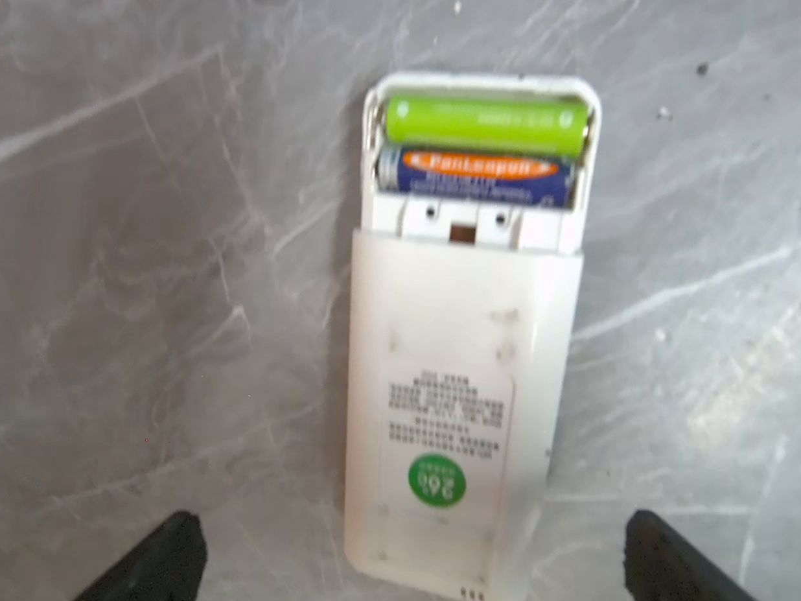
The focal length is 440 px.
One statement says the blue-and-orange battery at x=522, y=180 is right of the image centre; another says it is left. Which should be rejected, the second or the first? the second
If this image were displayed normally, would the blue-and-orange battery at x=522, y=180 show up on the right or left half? right
